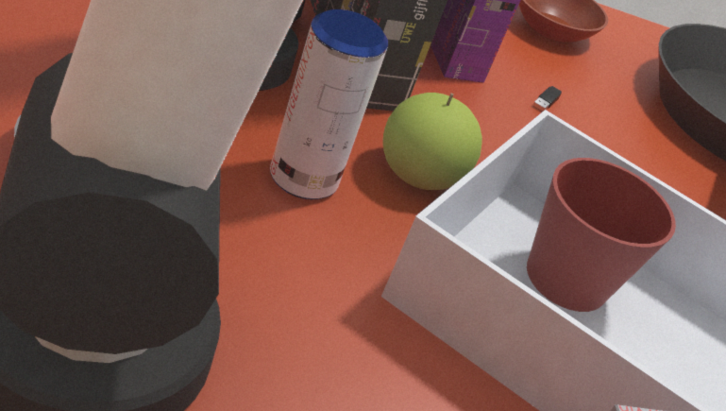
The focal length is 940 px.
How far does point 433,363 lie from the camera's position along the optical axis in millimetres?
609

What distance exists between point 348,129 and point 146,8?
0.298 m

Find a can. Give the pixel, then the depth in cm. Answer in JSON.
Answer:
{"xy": [328, 103], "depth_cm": 63.5}

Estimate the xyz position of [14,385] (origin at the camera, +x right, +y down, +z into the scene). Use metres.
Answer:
(-0.173, 0.090, 0.472)

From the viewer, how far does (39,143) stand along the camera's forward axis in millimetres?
431

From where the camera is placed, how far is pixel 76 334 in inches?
17.82

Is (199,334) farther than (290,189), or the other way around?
(290,189)

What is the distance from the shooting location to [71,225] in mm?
406

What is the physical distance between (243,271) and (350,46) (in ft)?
0.533

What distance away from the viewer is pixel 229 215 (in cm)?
65.8

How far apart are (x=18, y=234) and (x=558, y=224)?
369mm

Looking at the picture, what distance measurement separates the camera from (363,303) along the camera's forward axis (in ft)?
2.070

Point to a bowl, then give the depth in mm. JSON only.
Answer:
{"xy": [562, 10], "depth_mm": 1046}

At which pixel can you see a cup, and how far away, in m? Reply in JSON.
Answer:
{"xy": [584, 252], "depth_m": 0.638}

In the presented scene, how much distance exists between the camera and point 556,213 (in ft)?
2.115

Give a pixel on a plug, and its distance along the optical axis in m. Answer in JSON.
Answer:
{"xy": [548, 98], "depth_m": 0.894}

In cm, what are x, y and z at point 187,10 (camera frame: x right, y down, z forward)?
(-6.7, -7.5, 36.3)

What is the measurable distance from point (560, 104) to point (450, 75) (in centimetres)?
11.4

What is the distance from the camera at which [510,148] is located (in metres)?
0.692

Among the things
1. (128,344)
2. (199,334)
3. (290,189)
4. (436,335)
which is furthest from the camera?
(290,189)
